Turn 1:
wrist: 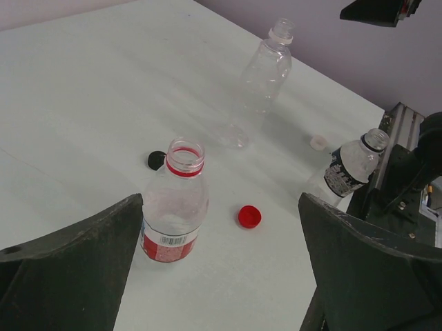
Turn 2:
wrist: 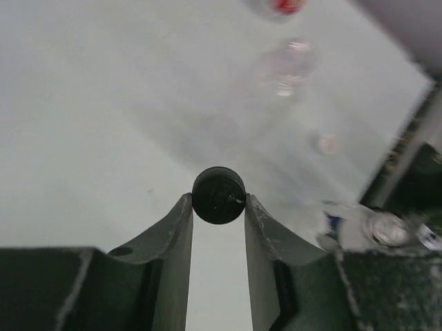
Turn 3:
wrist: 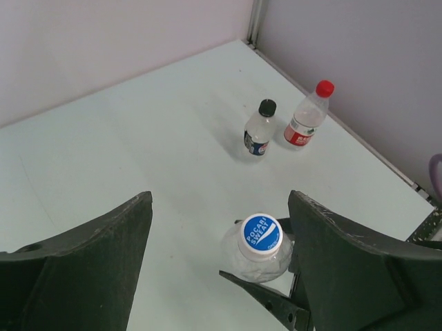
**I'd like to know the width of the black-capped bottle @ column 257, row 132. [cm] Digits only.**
5.4

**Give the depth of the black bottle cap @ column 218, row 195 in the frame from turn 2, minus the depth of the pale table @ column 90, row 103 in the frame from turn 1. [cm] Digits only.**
-31.5

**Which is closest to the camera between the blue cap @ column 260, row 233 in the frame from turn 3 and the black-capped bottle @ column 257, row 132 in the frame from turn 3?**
blue cap

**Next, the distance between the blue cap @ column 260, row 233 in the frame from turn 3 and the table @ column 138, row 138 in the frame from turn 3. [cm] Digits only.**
49.0

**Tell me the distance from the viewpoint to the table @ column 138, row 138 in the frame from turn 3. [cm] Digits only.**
60.9

